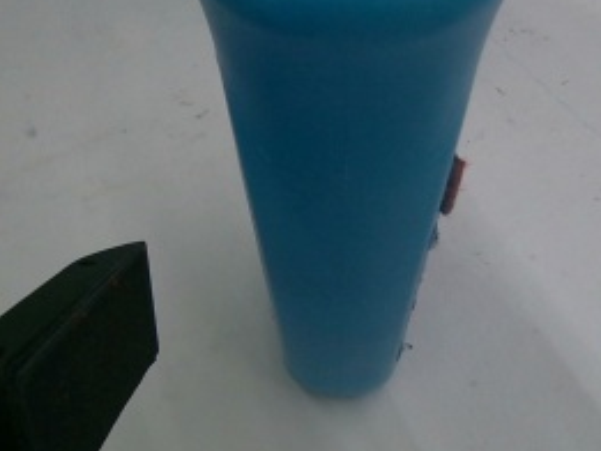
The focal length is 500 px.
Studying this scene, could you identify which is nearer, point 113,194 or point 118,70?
point 113,194

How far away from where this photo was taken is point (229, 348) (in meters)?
0.200

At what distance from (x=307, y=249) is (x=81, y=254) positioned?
0.526 ft

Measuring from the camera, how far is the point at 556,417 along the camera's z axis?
17.7cm

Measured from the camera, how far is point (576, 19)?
1.014 ft

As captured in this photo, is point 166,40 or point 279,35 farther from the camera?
point 166,40

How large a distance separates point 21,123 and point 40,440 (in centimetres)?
25.7

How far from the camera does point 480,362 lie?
19.0 centimetres

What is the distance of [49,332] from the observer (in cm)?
6.8

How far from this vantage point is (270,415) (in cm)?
18.5

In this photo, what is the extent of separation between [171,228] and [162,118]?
73 millimetres

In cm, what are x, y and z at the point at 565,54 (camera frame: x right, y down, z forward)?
(16.0, -10.4, 29.0)

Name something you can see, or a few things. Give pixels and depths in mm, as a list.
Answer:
- bottle [346, 164]: 81 mm

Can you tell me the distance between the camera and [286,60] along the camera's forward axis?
0.067 metres

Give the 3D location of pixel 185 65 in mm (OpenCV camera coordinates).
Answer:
(-66, -93, 297)

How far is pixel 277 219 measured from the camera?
0.328 ft

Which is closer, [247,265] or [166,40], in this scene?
[247,265]

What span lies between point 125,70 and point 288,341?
0.706ft
